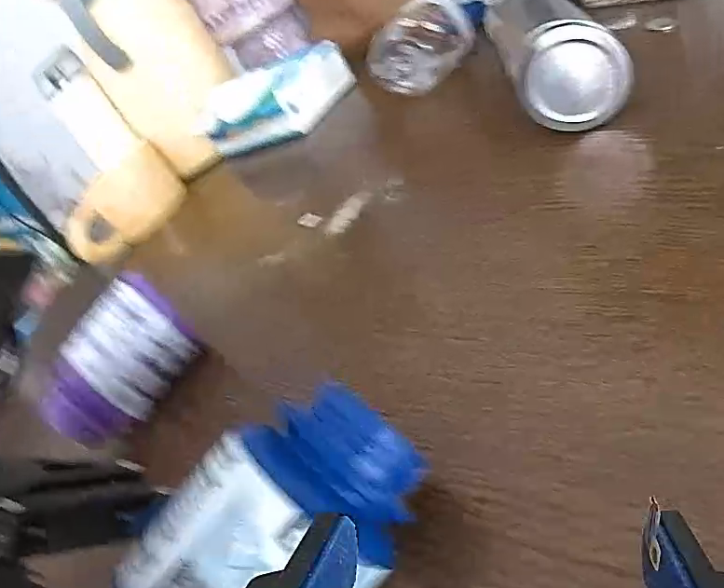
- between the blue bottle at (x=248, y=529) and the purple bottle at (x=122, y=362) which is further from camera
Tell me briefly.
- Farther: the purple bottle
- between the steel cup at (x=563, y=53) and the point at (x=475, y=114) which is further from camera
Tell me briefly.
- Farther: the point at (x=475, y=114)
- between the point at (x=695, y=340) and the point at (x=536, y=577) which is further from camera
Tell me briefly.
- Farther: the point at (x=695, y=340)
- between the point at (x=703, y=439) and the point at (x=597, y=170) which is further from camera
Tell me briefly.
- Farther: the point at (x=597, y=170)
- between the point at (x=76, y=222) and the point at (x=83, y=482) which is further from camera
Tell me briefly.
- Farther: the point at (x=76, y=222)
